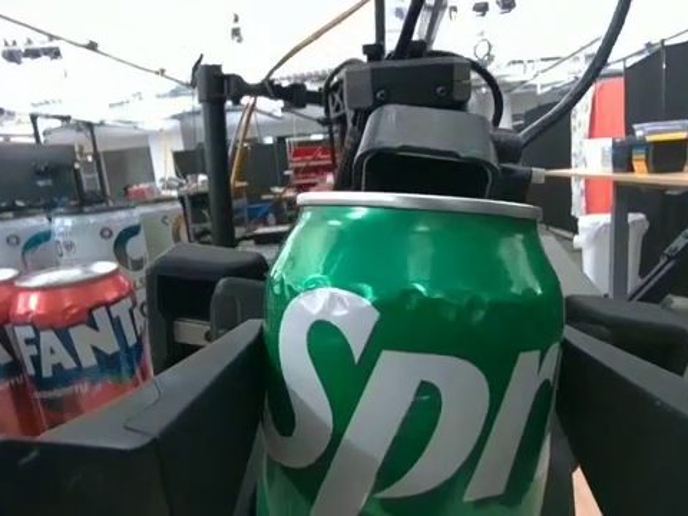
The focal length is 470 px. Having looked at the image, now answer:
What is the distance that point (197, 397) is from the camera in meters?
0.069

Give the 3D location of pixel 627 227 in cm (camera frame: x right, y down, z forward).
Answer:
(188.8, -20.6, 299.8)

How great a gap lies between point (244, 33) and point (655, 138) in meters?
3.605

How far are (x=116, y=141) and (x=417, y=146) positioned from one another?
512.9cm

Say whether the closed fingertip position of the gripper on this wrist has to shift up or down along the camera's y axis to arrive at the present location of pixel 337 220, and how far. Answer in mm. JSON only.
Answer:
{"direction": "up", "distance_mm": 27}

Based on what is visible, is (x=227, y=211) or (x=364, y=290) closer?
(x=364, y=290)

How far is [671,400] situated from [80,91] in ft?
17.621

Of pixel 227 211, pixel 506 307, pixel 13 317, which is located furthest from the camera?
pixel 227 211

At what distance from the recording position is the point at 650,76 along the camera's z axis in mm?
3020

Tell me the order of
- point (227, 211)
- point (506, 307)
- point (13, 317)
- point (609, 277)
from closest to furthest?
1. point (506, 307)
2. point (13, 317)
3. point (227, 211)
4. point (609, 277)

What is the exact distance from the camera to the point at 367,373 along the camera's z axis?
0.079m

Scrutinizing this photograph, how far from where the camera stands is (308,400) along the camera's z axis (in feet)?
0.273

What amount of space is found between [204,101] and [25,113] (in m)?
4.351

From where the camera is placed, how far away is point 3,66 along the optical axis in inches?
165.21

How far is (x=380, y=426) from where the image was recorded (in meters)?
0.079

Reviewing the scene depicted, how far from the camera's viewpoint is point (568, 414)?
0.298ft

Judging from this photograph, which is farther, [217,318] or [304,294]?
[217,318]

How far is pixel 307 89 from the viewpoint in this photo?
1.035m

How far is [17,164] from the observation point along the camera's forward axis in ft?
11.054

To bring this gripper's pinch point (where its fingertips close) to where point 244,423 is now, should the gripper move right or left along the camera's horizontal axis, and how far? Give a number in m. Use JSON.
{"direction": "left", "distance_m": 0.034}

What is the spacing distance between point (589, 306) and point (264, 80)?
95.1cm

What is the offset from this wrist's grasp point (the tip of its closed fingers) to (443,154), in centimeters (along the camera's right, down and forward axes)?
(1.7, -5.4, 4.2)

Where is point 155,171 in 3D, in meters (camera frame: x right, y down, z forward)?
(-1.917, -0.882, 4.816)

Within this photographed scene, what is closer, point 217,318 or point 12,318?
point 217,318

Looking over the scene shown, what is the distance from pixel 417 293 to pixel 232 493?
0.160 ft

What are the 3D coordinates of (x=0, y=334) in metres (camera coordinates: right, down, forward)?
(-0.199, 0.045, 0.276)

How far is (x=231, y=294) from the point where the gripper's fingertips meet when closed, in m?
0.071
